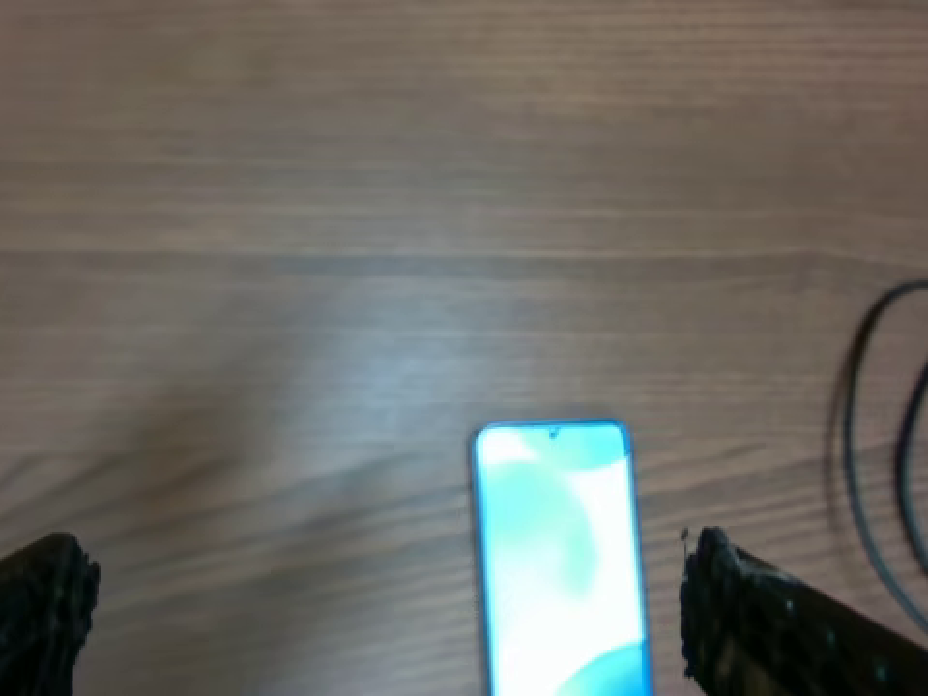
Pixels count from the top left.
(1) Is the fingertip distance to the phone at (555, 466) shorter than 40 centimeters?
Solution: yep
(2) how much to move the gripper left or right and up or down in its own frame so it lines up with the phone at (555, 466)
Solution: 7.4 centimeters right, 10.3 centimeters down
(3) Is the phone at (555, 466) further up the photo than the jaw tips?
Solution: yep
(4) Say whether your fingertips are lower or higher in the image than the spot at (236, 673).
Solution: higher
